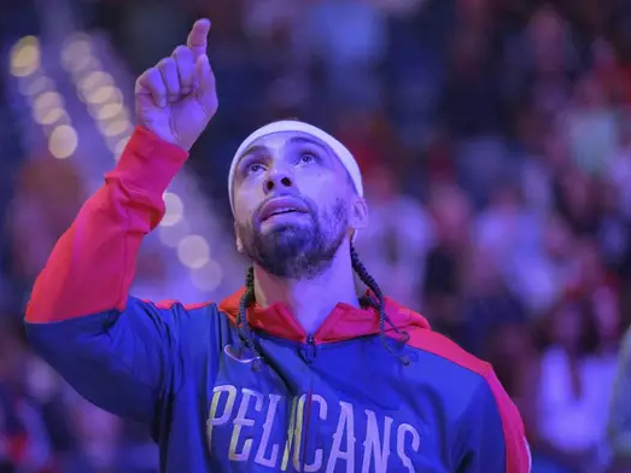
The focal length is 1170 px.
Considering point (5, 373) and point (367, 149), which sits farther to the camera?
point (367, 149)

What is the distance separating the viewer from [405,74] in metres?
9.42

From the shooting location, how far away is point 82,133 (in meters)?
8.71

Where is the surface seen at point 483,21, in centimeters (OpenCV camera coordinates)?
(130, -167, 911)

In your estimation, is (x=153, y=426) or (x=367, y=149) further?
(x=367, y=149)

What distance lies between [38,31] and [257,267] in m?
7.06

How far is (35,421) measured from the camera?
6.27 m

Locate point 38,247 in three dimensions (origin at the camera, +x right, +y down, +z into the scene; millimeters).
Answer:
(-1766, 73, 7435)

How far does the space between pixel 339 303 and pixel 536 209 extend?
17.1 feet

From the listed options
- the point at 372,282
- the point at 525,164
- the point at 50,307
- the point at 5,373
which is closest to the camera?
the point at 50,307

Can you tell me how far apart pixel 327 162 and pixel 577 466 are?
10.4 ft

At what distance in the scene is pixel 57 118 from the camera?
869 centimetres

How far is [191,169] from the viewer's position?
893 cm

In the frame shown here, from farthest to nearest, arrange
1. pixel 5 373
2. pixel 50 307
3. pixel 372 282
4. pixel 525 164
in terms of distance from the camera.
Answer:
1. pixel 525 164
2. pixel 5 373
3. pixel 372 282
4. pixel 50 307

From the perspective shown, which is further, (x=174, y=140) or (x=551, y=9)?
(x=551, y=9)

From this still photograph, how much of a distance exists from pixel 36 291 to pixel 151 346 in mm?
329

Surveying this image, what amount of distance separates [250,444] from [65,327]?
1.62ft

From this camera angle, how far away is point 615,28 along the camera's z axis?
9054mm

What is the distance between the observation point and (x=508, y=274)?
24.4ft

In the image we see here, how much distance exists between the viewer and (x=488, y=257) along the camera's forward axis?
724 centimetres

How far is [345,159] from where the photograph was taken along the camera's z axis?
10.1 ft

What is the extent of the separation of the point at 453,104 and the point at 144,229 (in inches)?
255

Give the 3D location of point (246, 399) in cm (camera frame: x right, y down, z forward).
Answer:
(-16, 37, 269)
